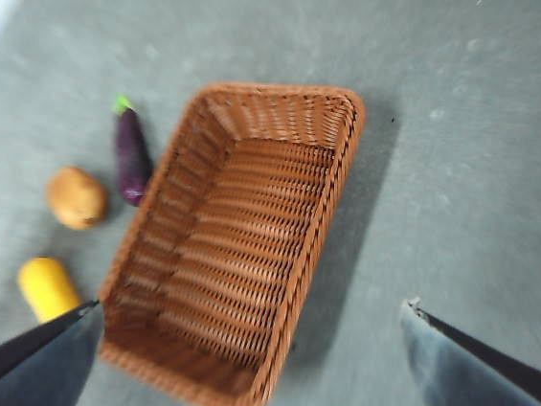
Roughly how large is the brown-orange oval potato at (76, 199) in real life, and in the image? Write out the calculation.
Actual size ≈ 8.2 cm
Edges: (51, 177), (100, 220)
Size in pixels = sqrt((100 - 51)^2 + (220 - 177)^2) = 65 px
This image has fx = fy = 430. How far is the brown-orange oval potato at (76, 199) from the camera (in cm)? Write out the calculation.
Depth = focal length * actual size / size in pixels = 430 * 8.2 / 65 = 54.2 cm
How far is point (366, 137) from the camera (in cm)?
43.0
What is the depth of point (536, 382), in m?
0.072
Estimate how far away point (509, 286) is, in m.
0.336
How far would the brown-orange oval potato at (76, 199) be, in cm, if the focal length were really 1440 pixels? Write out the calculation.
Depth = focal length * actual size / size in pixels = 1440 * 8.2 / 65 = 181.7 cm
